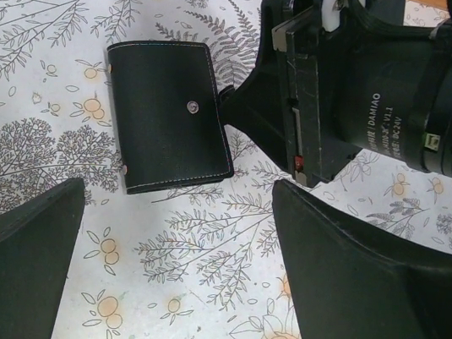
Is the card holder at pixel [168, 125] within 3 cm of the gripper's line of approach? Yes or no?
No

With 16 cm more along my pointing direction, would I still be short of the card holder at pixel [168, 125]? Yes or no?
No

